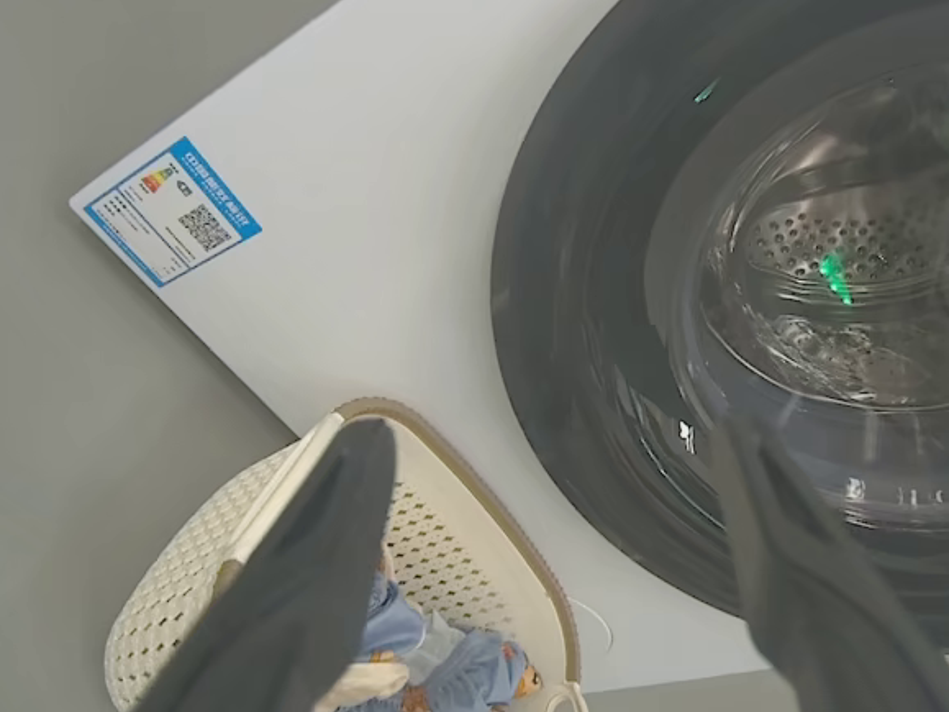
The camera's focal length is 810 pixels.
The span of the blue label sticker from edge to edge is 6.5 centimeters.
